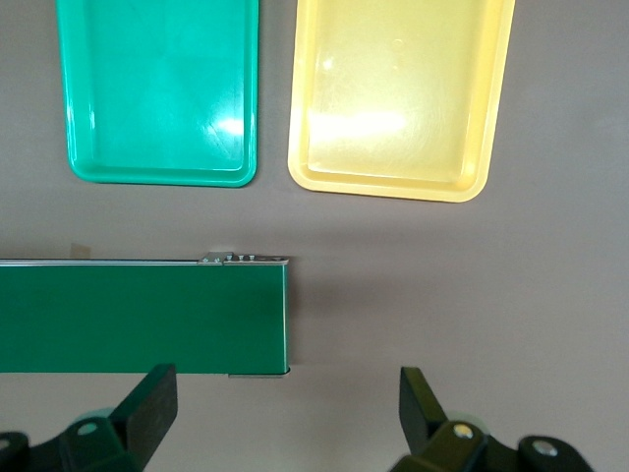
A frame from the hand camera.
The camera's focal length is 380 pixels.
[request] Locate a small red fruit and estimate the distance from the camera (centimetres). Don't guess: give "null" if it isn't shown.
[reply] null
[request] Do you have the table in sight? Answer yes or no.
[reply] Yes
